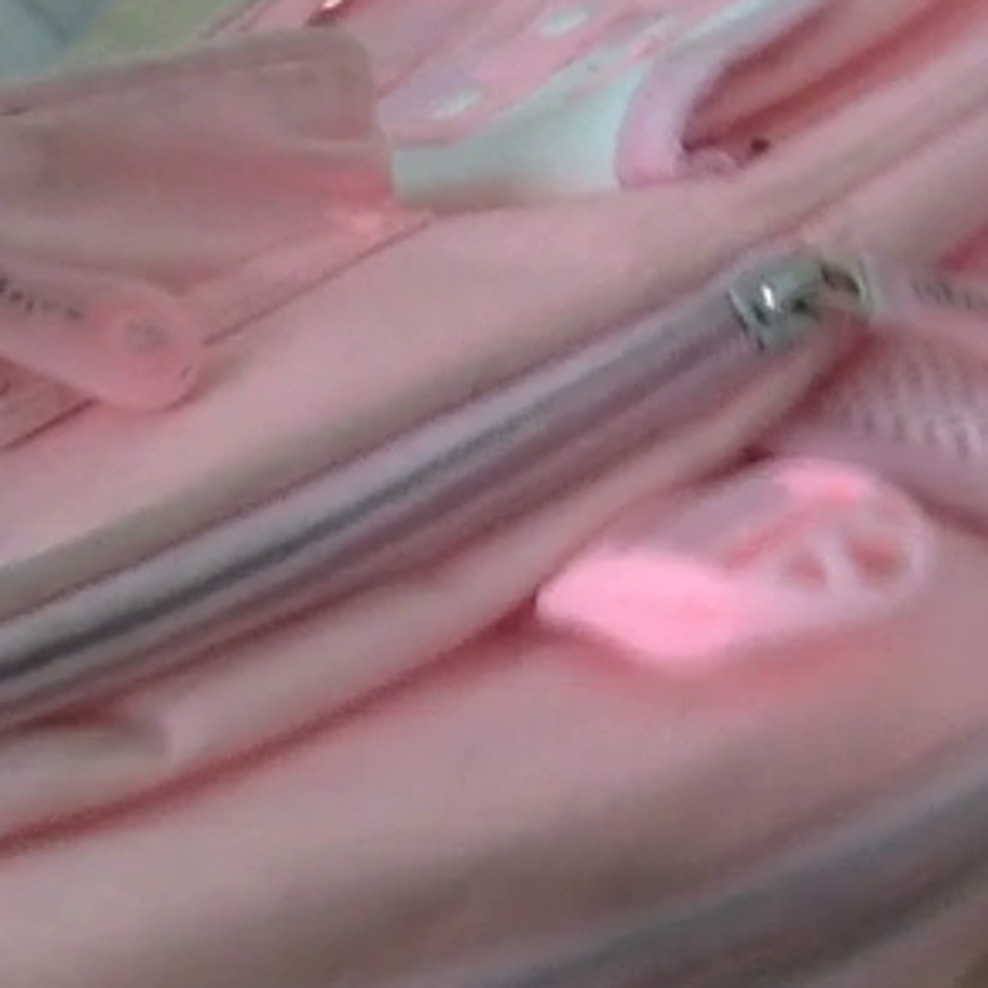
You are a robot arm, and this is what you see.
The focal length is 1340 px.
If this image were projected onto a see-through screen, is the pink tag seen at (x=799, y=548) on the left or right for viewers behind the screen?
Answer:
left
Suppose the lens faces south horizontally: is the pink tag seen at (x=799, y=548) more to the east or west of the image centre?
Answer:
west
